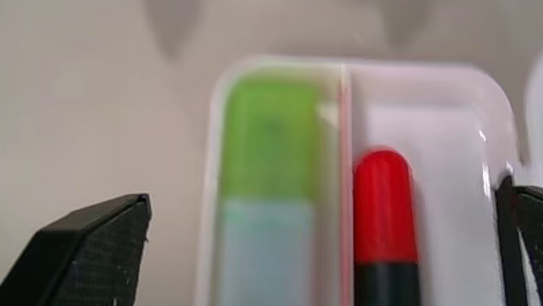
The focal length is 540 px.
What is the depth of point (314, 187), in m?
0.169
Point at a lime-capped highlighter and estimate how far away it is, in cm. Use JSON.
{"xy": [272, 146], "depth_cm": 17.4}
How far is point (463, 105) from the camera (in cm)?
18.1
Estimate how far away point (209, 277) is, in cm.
16.1
